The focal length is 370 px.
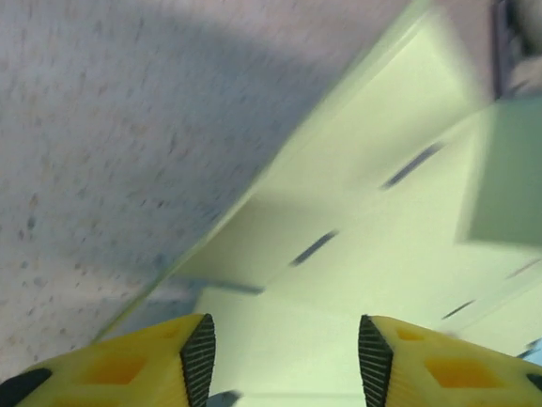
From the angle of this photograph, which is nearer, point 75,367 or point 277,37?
point 75,367

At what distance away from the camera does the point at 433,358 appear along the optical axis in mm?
68

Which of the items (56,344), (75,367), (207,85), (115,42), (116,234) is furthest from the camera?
(207,85)

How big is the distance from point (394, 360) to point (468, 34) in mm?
501

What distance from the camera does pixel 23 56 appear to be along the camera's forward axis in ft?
0.643

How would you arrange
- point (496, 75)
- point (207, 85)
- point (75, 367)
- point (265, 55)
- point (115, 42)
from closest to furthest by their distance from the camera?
point (75, 367) < point (115, 42) < point (207, 85) < point (265, 55) < point (496, 75)

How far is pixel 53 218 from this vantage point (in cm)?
18.2

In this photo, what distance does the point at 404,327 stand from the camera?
8.0 cm

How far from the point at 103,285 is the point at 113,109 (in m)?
0.098

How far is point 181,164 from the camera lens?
22.1 cm

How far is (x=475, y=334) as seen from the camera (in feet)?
0.861

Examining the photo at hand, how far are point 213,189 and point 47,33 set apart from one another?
0.127 metres

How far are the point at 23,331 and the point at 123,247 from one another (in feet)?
0.180

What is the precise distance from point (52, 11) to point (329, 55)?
0.203 meters

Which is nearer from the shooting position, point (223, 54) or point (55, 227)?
point (55, 227)

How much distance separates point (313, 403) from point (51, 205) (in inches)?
7.18

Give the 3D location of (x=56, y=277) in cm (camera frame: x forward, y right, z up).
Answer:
(17.5, -10.2, -3.5)

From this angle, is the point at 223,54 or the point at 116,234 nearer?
the point at 116,234

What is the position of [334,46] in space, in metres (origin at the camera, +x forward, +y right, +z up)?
(0.318, 0.056, 0.138)

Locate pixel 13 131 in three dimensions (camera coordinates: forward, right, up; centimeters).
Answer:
(18.4, -12.8, 3.6)

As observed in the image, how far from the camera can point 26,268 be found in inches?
6.73

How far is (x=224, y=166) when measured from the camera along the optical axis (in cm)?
23.3

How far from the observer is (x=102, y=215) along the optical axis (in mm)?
193
